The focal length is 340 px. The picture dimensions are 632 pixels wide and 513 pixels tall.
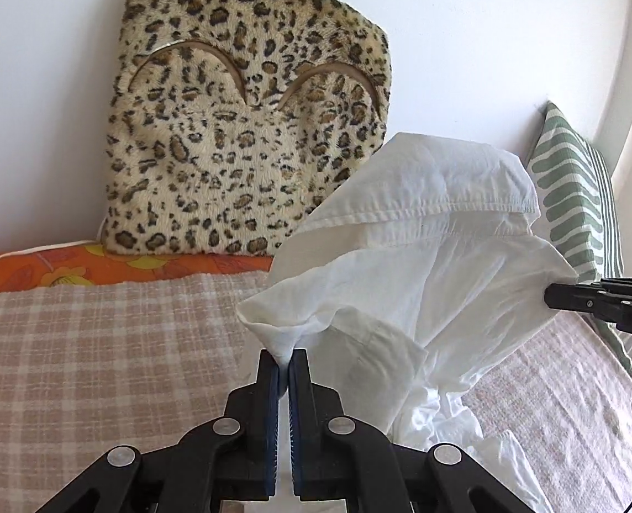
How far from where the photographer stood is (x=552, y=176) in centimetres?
68.0

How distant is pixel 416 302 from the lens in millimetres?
155

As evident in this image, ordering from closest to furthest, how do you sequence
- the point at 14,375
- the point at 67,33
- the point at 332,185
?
1. the point at 14,375
2. the point at 67,33
3. the point at 332,185

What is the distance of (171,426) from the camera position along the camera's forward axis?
21.7cm

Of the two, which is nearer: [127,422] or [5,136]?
[127,422]

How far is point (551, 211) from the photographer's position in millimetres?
692

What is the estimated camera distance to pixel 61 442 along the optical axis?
0.168m

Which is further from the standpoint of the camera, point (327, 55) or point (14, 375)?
point (327, 55)

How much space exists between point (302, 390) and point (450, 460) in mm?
44

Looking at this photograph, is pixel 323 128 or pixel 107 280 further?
pixel 323 128

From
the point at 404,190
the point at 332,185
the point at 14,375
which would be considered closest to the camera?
the point at 404,190

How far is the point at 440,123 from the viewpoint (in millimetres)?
578

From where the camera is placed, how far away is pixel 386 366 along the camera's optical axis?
0.123m

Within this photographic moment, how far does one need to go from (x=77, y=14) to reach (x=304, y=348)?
0.436 m

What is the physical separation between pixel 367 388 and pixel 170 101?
35.7 centimetres

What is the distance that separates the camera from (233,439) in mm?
67

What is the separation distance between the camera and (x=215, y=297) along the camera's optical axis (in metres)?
0.346

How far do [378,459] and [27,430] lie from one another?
10.47 inches

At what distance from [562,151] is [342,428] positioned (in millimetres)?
900

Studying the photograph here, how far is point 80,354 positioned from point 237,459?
25.8 cm

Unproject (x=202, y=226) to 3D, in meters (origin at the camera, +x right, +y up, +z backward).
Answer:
(-0.135, 0.037, -0.389)

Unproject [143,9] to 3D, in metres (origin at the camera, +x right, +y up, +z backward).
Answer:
(-0.178, 0.275, -0.262)

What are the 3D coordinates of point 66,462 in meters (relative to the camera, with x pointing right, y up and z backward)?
(-0.174, -0.147, -0.158)
